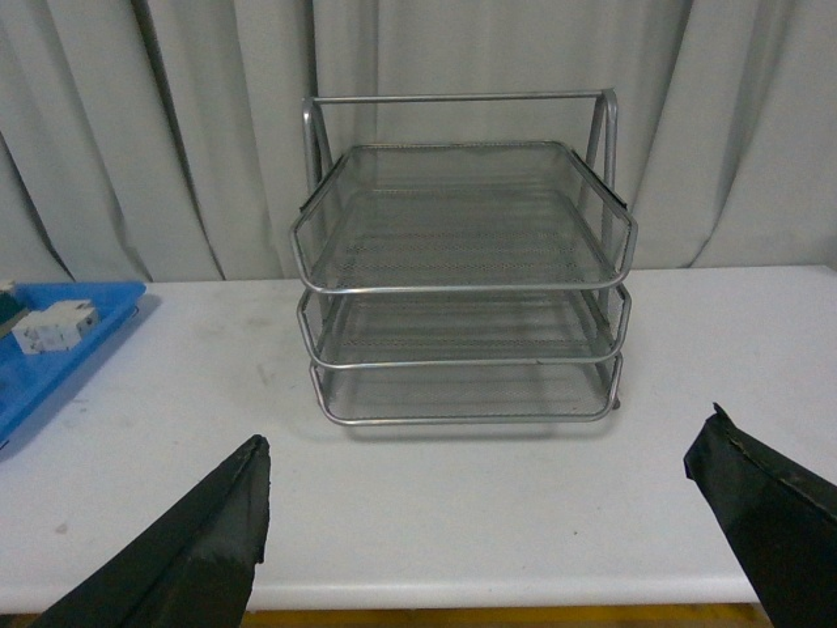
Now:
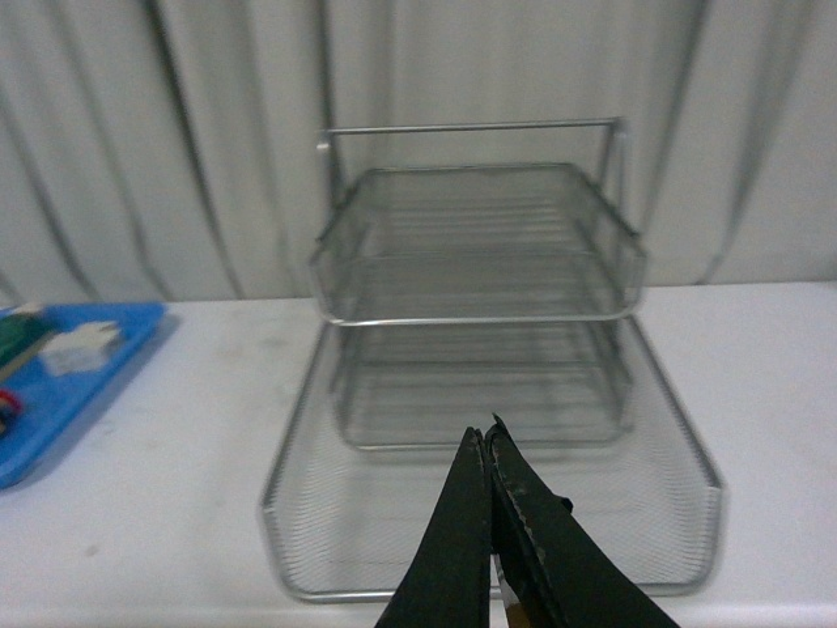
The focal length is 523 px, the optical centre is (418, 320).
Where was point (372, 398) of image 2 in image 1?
[355, 376]
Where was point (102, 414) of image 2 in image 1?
[76, 392]
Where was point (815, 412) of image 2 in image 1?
[802, 390]
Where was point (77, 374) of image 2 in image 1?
[51, 353]
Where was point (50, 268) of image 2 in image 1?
[24, 246]
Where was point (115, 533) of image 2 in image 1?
[87, 510]
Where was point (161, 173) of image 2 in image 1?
[140, 146]
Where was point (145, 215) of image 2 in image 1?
[123, 190]
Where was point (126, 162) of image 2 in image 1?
[103, 135]
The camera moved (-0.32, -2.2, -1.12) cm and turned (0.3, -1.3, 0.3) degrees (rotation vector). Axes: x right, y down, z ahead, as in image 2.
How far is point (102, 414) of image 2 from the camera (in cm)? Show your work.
Match in image 1: (76, 392)
Lens distortion: small
Without the rotation = (76, 392) rotated by (-0.3, 1.3, -0.3) degrees = (93, 395)
Shift in y = 395 - 414 = -19 px
Pixels from centre = 395 - 320 = 75 px
Depth = (focal length × move down - pixels from centre × move ahead) / shift = (523 × (-2.2) - 75 × (-1.12)) / (-19) = (-1150.6 - (-84)) / (-19) = -1066.6 / (-19) = 56.1 cm
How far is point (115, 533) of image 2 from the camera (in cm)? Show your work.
Match in image 1: (87, 510)
Lens distortion: small
Without the rotation = (87, 510) rotated by (-0.3, 1.3, -0.3) degrees = (104, 512)
Shift in y = 512 - 533 = -21 px
Pixels from centre = 512 - 320 = 192 px
Depth = (focal length × move down - pixels from centre × move ahead) / shift = (523 × (-2.2) - 192 × (-1.12)) / (-21) = (-1150.6 - (-215.04)) / (-21) = -935.56 / (-21) = 44.6 cm
